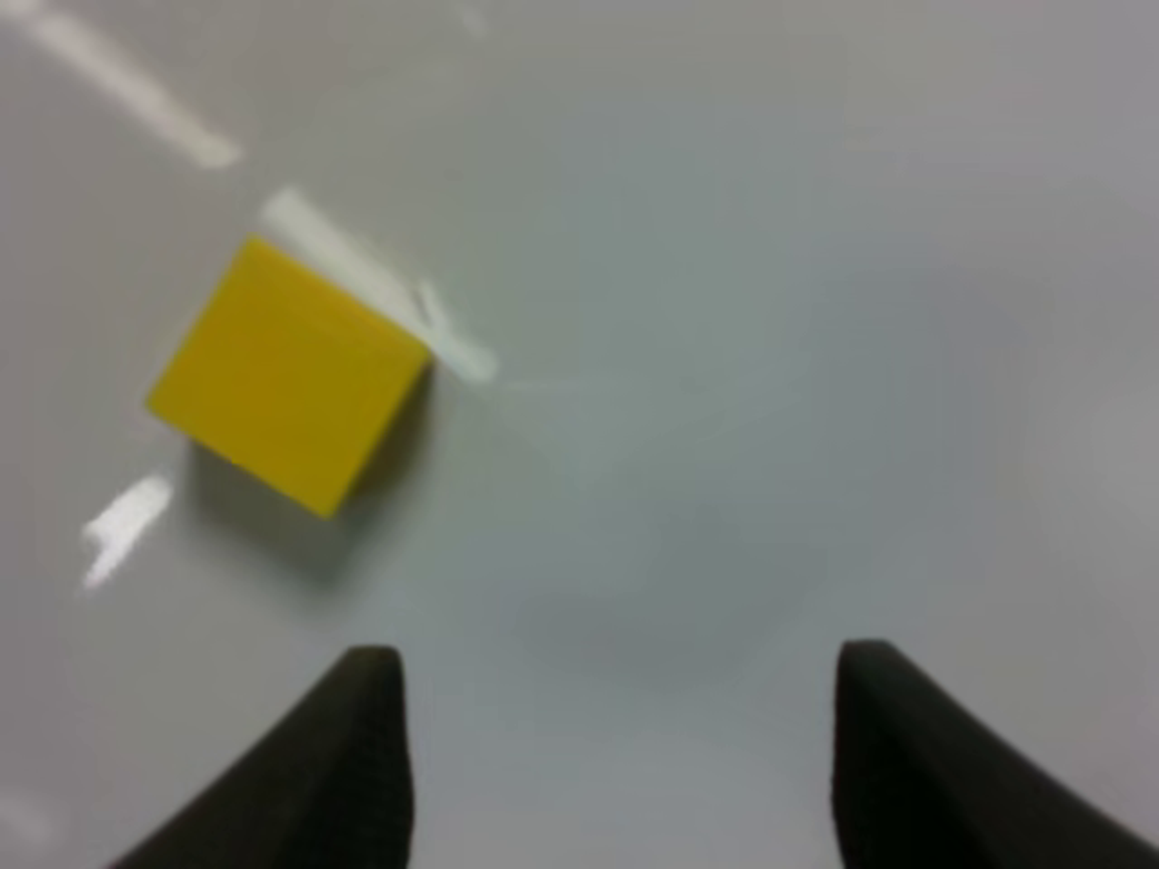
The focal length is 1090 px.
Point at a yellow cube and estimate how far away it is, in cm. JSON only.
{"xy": [292, 379], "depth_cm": 22.3}
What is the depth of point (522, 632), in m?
0.267
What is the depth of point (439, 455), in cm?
26.3
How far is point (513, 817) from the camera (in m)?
0.270
